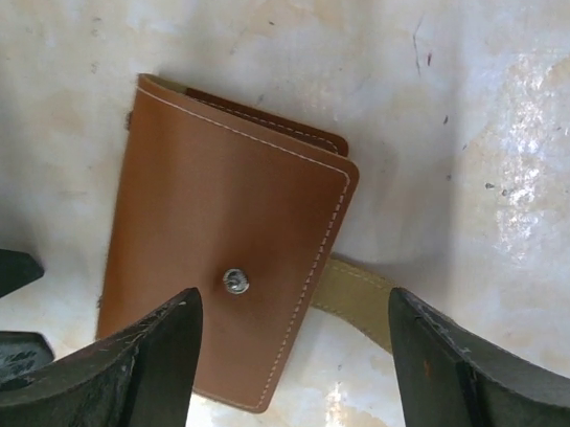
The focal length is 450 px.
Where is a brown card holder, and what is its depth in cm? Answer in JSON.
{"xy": [237, 178], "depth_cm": 14.1}
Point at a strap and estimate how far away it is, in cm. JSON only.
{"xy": [351, 293], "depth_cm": 16.4}
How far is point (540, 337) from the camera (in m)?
0.156
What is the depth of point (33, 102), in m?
0.166
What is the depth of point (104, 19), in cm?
15.1
